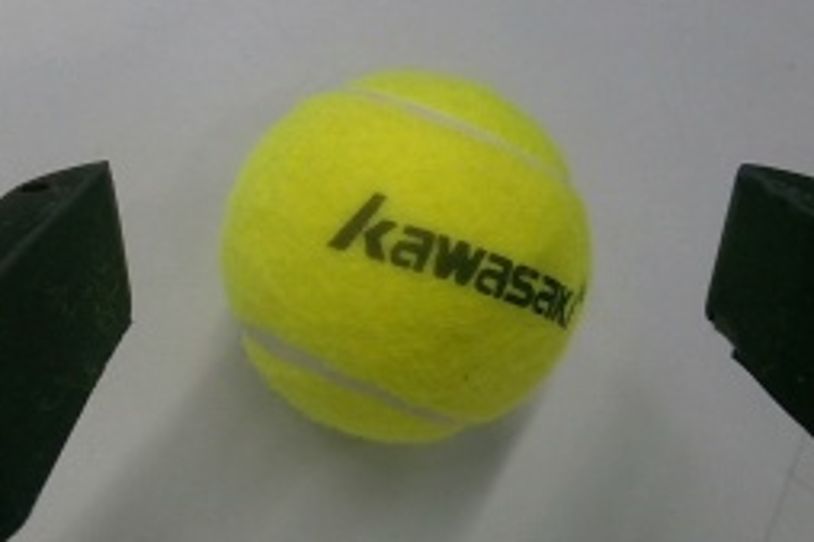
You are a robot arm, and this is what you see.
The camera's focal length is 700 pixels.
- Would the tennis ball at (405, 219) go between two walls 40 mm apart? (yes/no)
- no
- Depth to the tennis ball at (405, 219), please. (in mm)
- 99 mm
